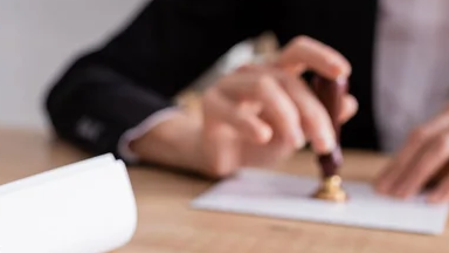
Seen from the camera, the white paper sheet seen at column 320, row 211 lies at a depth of 73.1 centimetres.
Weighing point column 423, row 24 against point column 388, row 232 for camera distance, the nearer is point column 388, row 232.
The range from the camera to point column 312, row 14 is 99.7 centimetres.
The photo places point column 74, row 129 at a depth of 90.3 centimetres.
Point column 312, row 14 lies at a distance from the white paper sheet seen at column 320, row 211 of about 31.5 centimetres.
